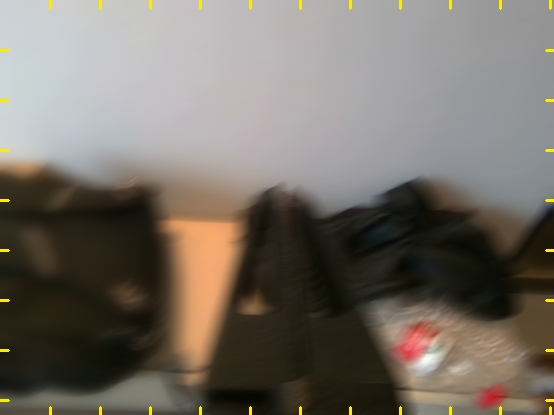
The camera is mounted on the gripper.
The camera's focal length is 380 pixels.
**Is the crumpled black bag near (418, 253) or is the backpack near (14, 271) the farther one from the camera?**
My answer is the crumpled black bag.

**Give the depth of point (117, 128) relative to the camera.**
About 25.9 inches from the camera.

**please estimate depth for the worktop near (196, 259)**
Maybe 29.1 inches.

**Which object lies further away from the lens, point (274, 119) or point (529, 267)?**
That's point (529, 267).

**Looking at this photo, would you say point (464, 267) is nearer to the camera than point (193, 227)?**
yes

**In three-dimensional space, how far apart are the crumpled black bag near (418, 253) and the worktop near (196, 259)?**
My estimate is 16.0 inches.

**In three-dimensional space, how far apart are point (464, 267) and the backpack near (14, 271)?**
Somewhere around 25.0 inches.

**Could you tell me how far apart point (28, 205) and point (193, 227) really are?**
Just about 13.4 inches.

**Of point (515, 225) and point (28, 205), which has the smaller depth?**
Point (28, 205).

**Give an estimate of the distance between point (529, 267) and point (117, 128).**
~38.3 inches

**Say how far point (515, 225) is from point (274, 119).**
approx 21.9 inches

